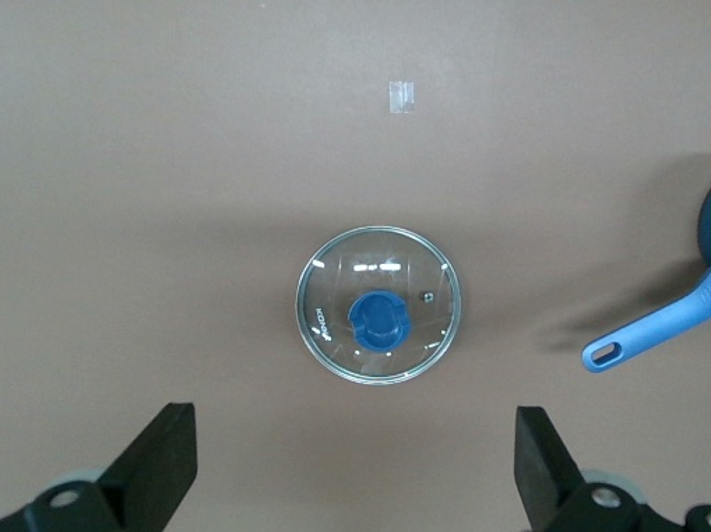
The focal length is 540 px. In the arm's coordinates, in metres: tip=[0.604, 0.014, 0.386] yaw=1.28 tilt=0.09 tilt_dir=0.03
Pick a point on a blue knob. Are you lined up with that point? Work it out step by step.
Blue knob: at (380, 320)
Going straight down, the gripper lands at: (371, 206)
Error right in the image ≈ 0.006 m
Error up in the image ≈ -0.111 m
Image right, in the arm's axes = (cos(yaw), sin(yaw)) = (cos(1.28), sin(1.28)) = (0.287, 0.958)
Image up, in the arm's axes = (-sin(yaw), cos(yaw)) = (-0.958, 0.287)
Move = error right * image right + error up * image up = 0.006 * (0.287, 0.958) + (-0.111) * (-0.958, 0.287) = (0.108, -0.026) m
Goal = tip + move = (0.604, 0.014) + (0.108, -0.026) = (0.712, -0.012) m
Length of the move = sqrt(0.108^2 + (-0.026)^2) = 0.111 m
Lined up (within 0.02 m)? 0.111 >= 0.02, so no
